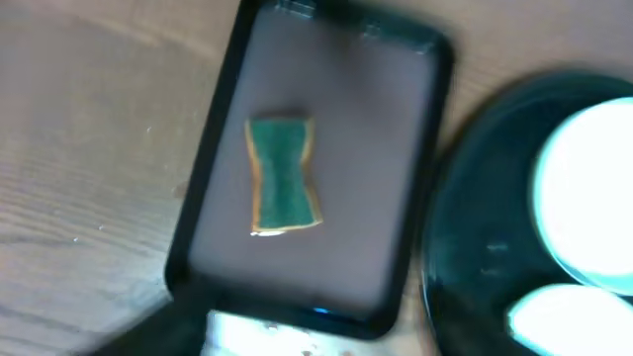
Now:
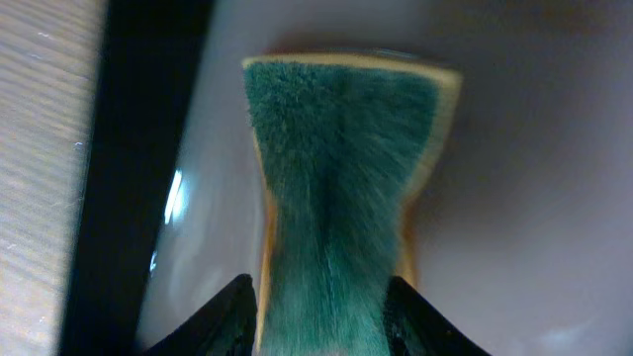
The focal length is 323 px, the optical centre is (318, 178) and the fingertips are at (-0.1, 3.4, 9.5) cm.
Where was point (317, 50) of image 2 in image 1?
[266, 118]
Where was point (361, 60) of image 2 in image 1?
[282, 120]
